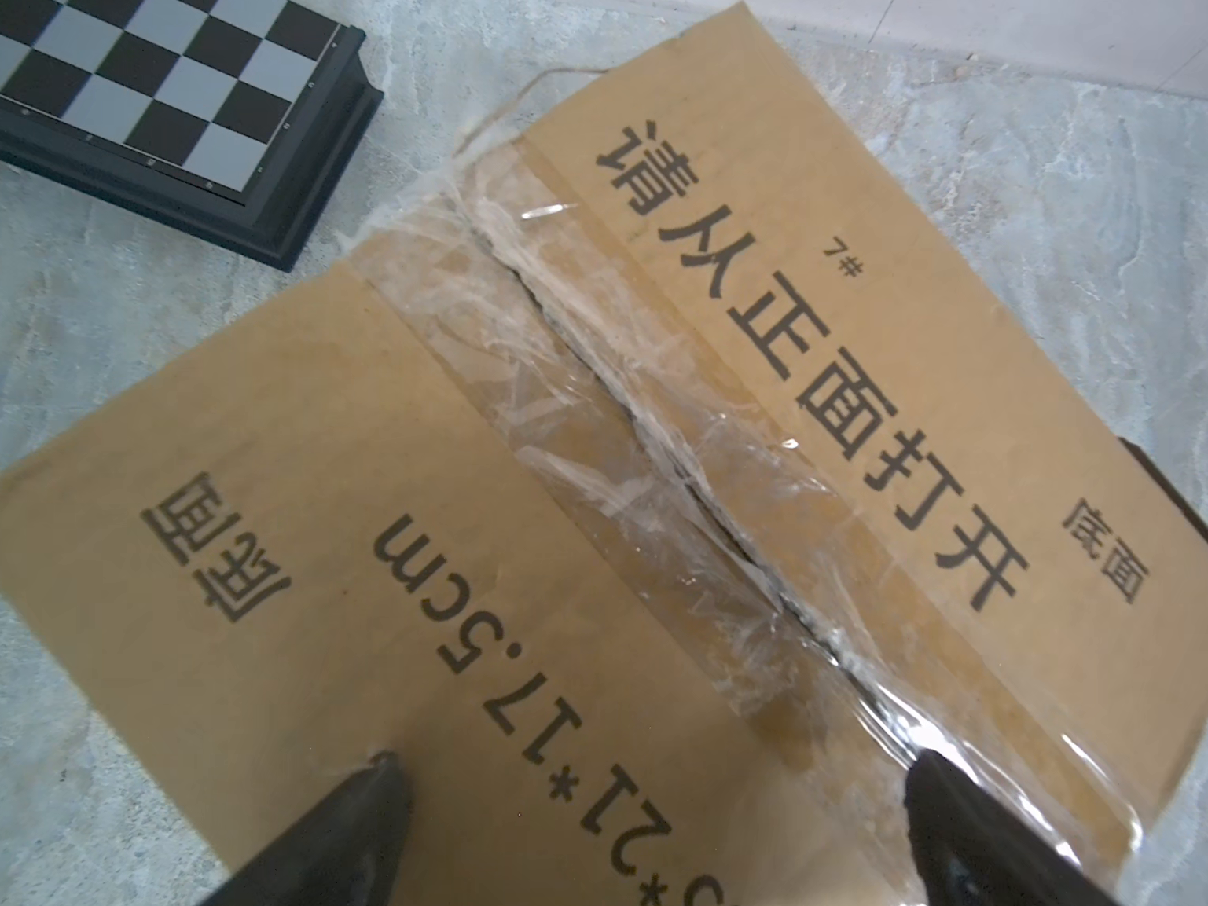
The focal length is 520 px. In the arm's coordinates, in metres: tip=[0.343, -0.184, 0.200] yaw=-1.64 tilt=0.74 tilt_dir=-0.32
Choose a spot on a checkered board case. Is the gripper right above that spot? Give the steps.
Checkered board case: pixel (170, 67)
Spot straight below the gripper: (647, 777)
Error right in the picture ≈ -0.209 m
Error up in the picture ≈ 0.280 m
Picture right, in the arm's axes = (cos(yaw), sin(yaw)) = (cos(-1.64), sin(-1.64)) = (-0.069, -0.998)
Picture up, in the arm's axes = (-sin(yaw), cos(yaw)) = (0.998, -0.069)
Move = error right × picture right + error up × picture up = -0.209 × (-0.069, -0.998) + 0.280 × (0.998, -0.069) = (0.294, 0.189) m
New position = tip + move = (0.343, -0.184) + (0.294, 0.189) = (0.637, 0.005) m
Length of the move = √(0.294² + 0.189²) = 0.350 m
Lined up (within 0.02 m)? 0.350 ≥ 0.02, so no
